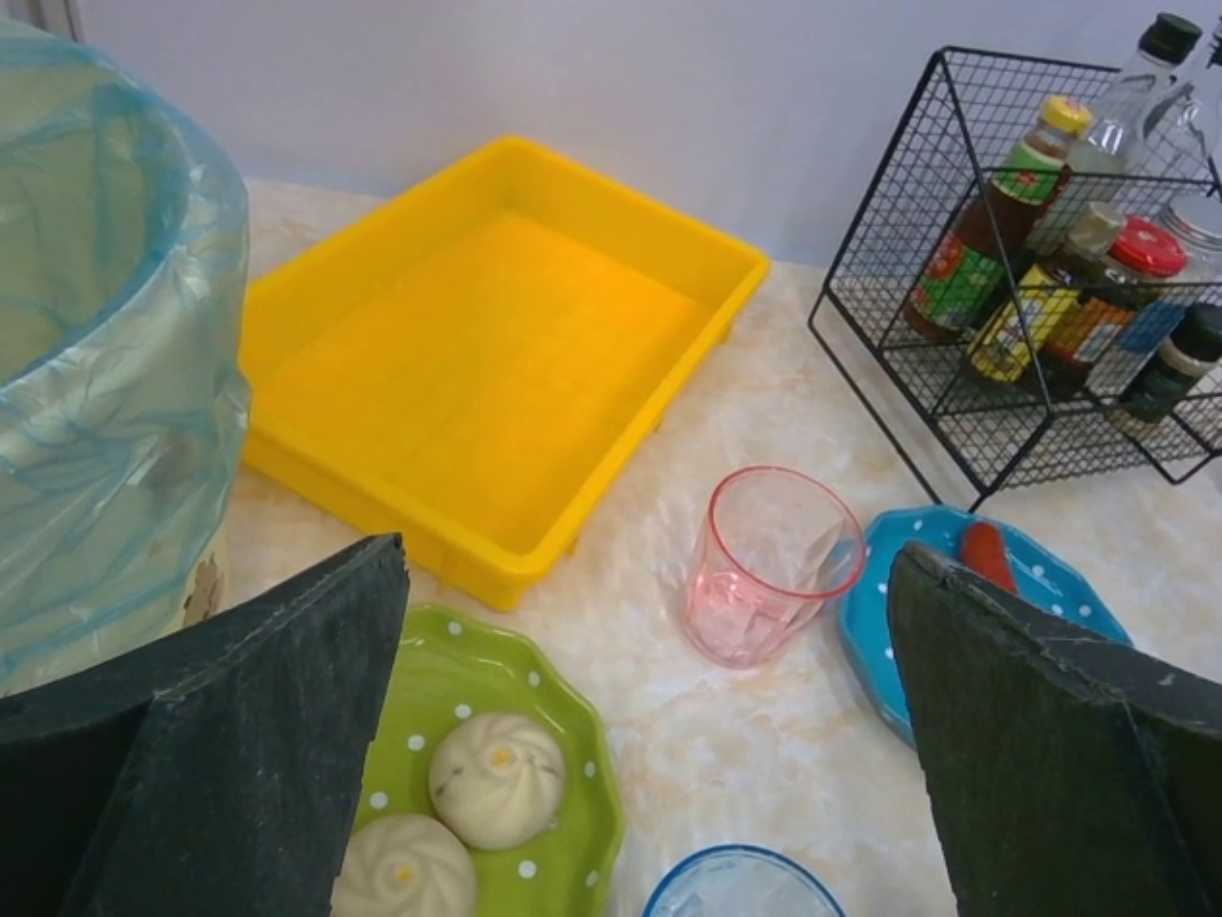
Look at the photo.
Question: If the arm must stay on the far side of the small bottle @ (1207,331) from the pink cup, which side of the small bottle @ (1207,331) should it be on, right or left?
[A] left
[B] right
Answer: B

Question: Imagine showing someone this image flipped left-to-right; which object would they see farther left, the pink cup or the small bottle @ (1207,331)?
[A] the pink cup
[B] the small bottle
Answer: B

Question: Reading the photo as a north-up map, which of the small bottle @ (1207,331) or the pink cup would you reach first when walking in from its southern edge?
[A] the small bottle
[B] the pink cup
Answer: B

